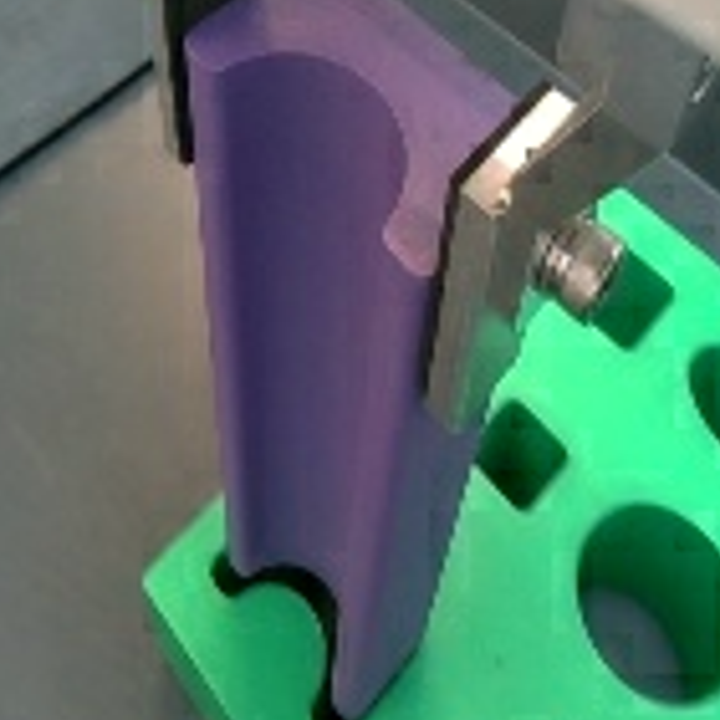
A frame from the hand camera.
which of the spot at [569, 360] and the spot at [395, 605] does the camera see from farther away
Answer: The spot at [569, 360]
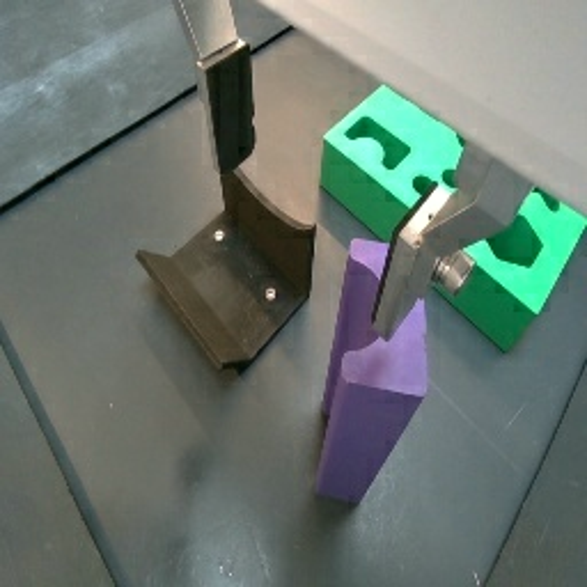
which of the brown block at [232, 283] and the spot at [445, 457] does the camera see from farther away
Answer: The brown block at [232, 283]
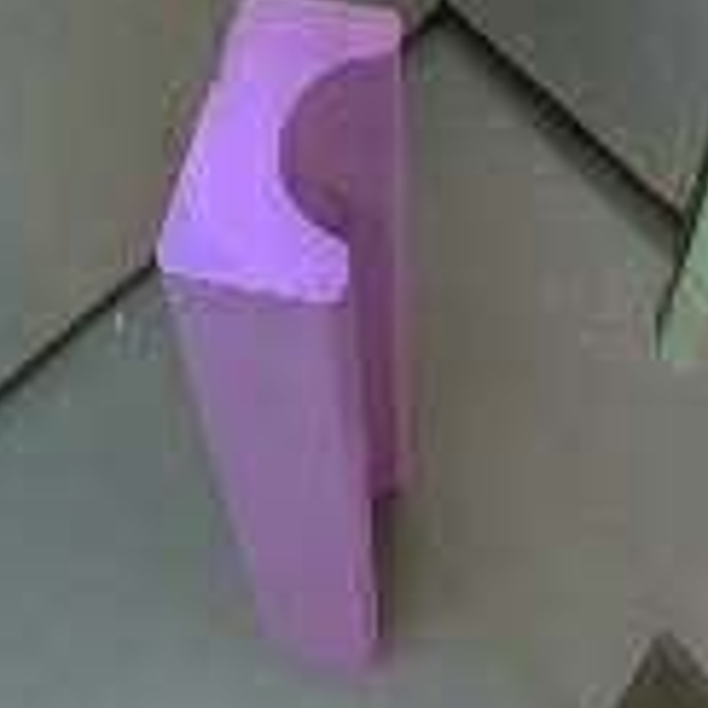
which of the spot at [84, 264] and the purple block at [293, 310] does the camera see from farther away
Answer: The spot at [84, 264]
